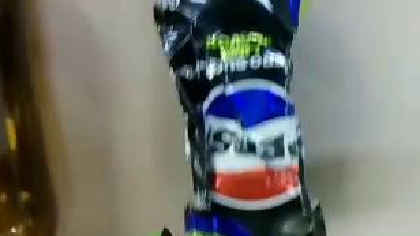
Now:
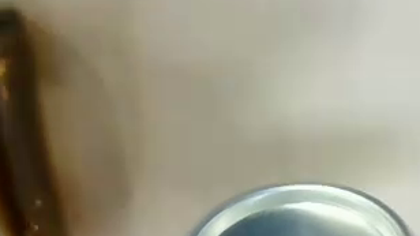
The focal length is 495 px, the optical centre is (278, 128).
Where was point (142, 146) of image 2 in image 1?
[126, 87]
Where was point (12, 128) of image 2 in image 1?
[1, 42]
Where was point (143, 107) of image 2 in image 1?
[128, 46]
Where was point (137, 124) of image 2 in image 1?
[121, 64]
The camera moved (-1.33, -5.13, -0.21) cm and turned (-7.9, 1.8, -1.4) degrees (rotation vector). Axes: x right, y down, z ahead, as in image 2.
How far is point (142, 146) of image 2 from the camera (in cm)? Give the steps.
Match in image 1: (126, 87)
Lens distortion: too large to triangulate
Depth by eye ≈ 18.8 cm
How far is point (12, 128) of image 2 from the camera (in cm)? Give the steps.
Match in image 1: (1, 42)
Lens distortion: too large to triangulate
Depth by eye ≈ 14.2 cm
